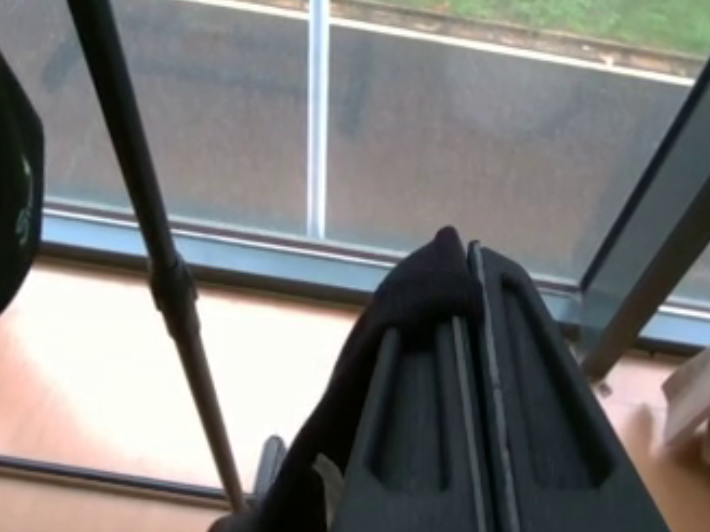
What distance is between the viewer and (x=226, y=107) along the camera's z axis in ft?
4.191

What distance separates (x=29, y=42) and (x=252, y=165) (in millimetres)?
422

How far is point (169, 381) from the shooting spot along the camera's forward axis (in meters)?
1.411

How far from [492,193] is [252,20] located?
1.731 ft

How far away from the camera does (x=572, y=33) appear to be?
1.027m

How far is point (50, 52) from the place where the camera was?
1.260m

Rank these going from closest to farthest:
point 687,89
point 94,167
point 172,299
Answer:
point 172,299 < point 687,89 < point 94,167

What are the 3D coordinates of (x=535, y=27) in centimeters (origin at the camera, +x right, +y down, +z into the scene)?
(26.8, -35.0, 102.9)

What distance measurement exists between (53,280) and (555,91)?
1.083 metres

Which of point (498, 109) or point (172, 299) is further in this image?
point (498, 109)

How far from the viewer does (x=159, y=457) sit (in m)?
1.329

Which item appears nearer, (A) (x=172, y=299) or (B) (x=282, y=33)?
(A) (x=172, y=299)

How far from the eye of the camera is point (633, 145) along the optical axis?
1.171 m

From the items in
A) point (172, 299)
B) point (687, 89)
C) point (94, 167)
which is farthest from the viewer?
point (94, 167)

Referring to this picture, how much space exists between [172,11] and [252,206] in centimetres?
45.7

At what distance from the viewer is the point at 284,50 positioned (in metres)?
1.157

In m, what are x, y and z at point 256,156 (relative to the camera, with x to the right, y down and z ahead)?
(-0.181, -0.205, 1.367)

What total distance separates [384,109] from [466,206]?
277 millimetres

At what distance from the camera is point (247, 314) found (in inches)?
59.01

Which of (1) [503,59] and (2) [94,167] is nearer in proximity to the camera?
(1) [503,59]

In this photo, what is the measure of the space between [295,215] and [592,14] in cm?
72.0

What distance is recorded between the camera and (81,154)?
146.8cm

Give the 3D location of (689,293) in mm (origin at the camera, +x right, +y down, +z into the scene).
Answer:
(706, 57, 1419)
